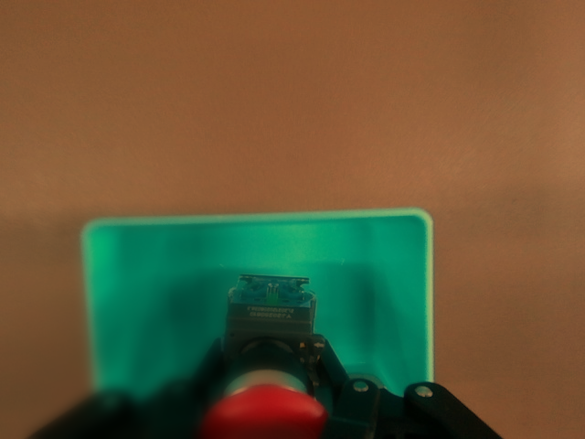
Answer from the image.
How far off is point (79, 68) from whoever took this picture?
Approx. 20.4 cm
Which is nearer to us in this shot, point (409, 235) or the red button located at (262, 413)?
The red button located at (262, 413)
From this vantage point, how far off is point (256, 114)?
Approx. 20.8 cm
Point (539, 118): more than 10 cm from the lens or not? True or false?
True
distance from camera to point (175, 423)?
Approx. 9.0 cm
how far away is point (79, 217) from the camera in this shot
Approx. 21.0 cm
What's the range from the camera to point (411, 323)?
Approx. 16.6 cm
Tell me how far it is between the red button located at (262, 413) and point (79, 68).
Approx. 21.4 cm
